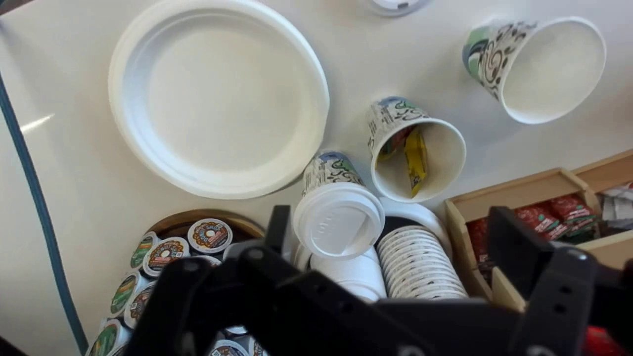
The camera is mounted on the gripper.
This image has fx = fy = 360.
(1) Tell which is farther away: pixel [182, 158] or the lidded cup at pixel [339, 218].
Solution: pixel [182, 158]
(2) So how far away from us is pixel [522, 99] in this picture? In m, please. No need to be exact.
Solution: 0.34 m
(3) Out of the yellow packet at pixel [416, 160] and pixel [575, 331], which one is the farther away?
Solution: the yellow packet at pixel [416, 160]
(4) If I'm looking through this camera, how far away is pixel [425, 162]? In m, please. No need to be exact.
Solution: 0.38 m
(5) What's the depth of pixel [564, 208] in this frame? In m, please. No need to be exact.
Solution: 0.45 m
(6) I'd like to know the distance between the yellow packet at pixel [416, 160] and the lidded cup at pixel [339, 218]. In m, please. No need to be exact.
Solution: 0.11 m
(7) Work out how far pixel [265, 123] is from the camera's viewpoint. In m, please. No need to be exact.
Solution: 0.41 m
